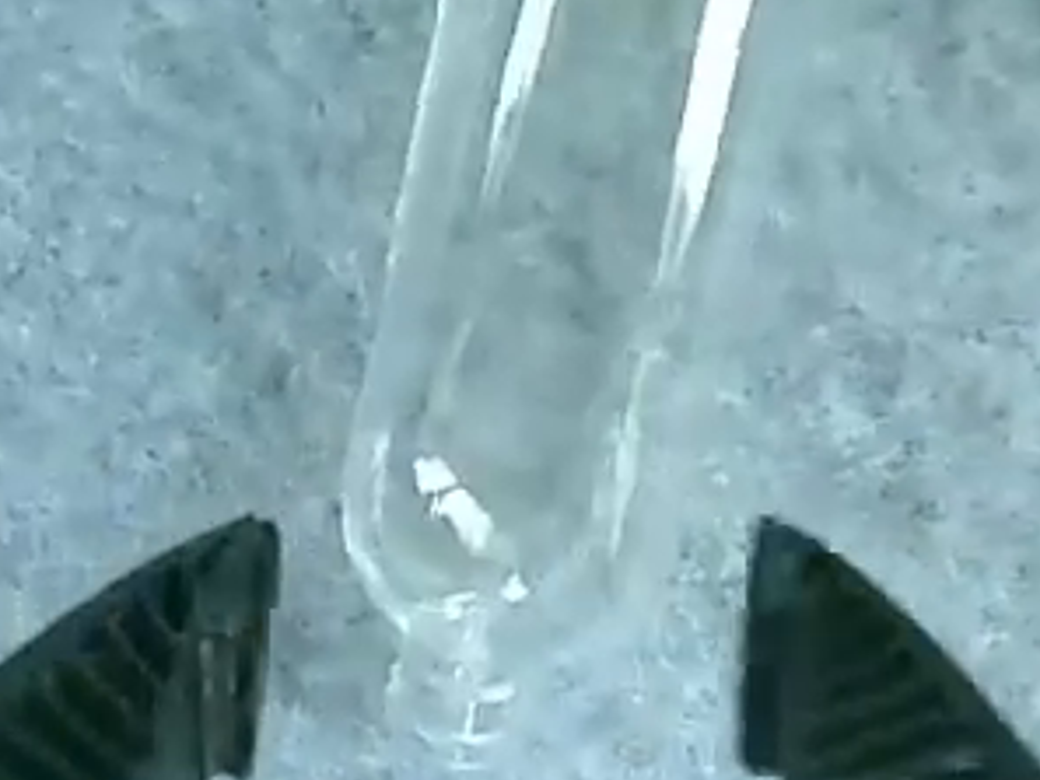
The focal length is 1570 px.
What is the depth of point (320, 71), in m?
0.20
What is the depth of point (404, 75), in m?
0.20
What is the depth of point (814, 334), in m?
0.21
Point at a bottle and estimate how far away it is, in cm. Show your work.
Location: (597, 1)
Edges: (384, 299), (696, 346)
Apparent size = √((696 − 384)² + (346 − 299)²) = 316 px
Physical size ≈ 4.2 cm
Distance = focal length × physical size / apparent size = 1570 × 4.2 / 316 = 20.9 cm
